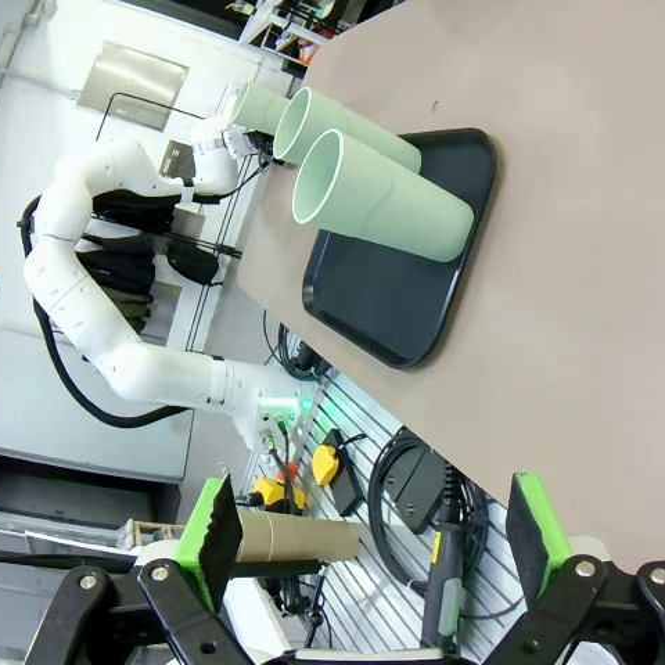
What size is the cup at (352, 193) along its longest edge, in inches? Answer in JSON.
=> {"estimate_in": 6.6}
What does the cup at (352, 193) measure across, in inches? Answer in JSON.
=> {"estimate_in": 2.9}
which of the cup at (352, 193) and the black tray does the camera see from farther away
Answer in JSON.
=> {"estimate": "black tray"}
